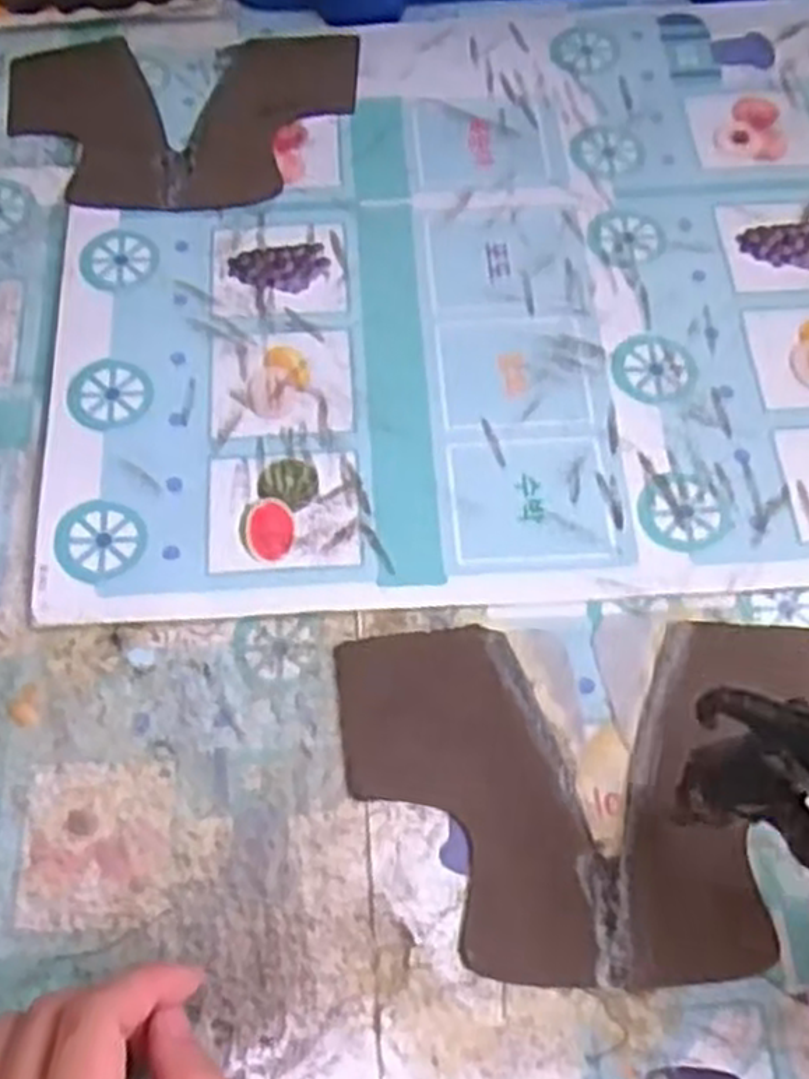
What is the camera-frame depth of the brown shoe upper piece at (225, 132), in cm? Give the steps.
Edge pixels: (8, 113), (354, 110)
Actual span parallel to the image plane ≈ 19.2 cm
Apparent span = √((354 - 8)² + (113 - 110)²) = 346 px
Focal length ≈ 1040 px
Depth = focal length · actual span / apparent span = 1040 · 19.2 / 346 = 57.7 cm
